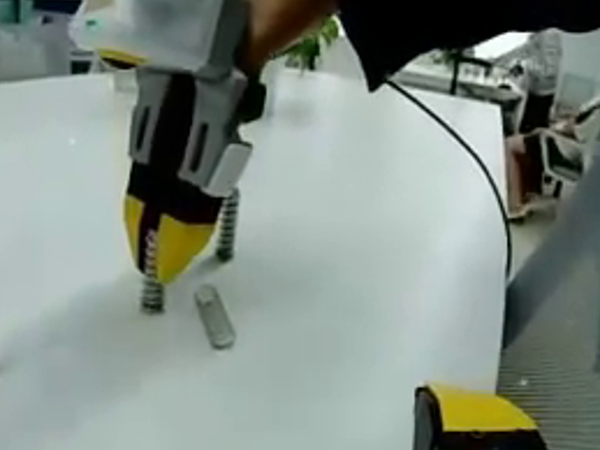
**Which of the spot at (466, 119) and the spot at (591, 177) is at the front, depth-wise?**
The spot at (591, 177).

**The spot at (309, 226) — depth? I need it in centimeters.**
About 48.0 centimetres.

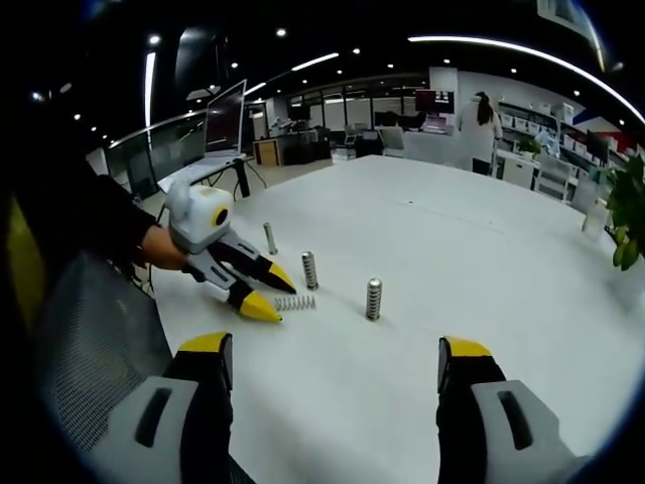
**Which of the spot at (351, 209) and the spot at (272, 112) is at the front, depth-wise?**
The spot at (351, 209).

**The spot at (255, 317) — depth? I need it in centimeters.**
About 23.7 centimetres.

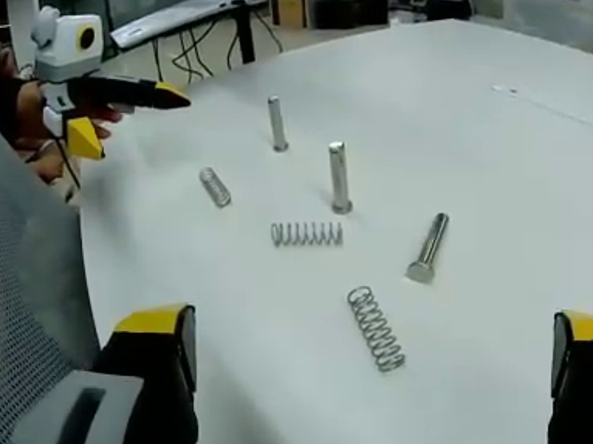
**Which of the spot at (294, 160) and the spot at (164, 240) is at the front, depth-wise?**
The spot at (164, 240).

**The spot at (409, 58) — depth? I need it in centimeters.**
About 55.7 centimetres.

